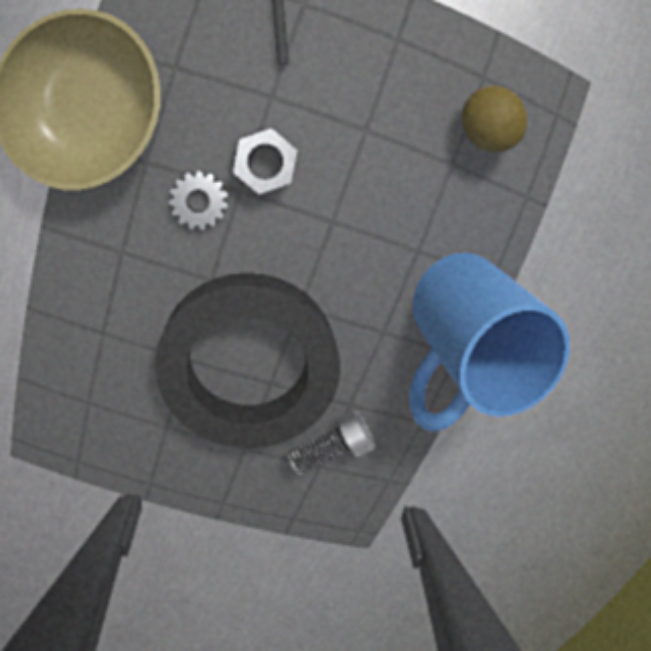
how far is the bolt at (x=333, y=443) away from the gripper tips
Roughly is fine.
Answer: 10 in
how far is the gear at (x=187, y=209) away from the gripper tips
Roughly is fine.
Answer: 9 in
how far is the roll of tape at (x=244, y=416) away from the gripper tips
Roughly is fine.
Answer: 10 in
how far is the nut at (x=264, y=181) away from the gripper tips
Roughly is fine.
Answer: 8 in
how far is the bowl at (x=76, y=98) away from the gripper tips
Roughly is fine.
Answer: 10 in
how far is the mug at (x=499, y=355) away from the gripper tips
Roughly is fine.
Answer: 10 in
